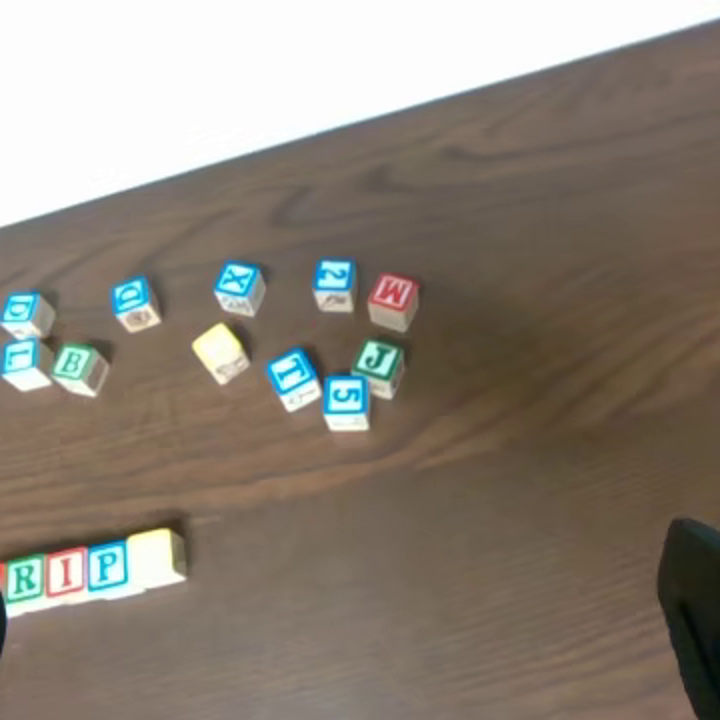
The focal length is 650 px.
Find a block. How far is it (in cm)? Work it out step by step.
Position in the image: (221, 351)
Endpoints: (206, 333), (236, 373)
Size in pixels = √((236 − 206)² + (373 − 333)²) = 50 px
Physical size ≈ 3.9 cm
Depth = focal length × physical size ÷ size in pixels = 650 × 3.9 ÷ 50 = 50.7 cm
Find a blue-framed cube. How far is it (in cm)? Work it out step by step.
Position in the image: (137, 311)
Endpoints: (126, 280), (142, 329)
Size in pixels = √((142 − 126)² + (329 − 280)²) = 52 px
Physical size ≈ 4.3 cm
Depth = focal length × physical size ÷ size in pixels = 650 × 4.3 ÷ 52 = 53.8 cm
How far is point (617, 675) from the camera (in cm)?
37.7
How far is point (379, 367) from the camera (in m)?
0.467
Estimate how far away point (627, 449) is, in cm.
43.9
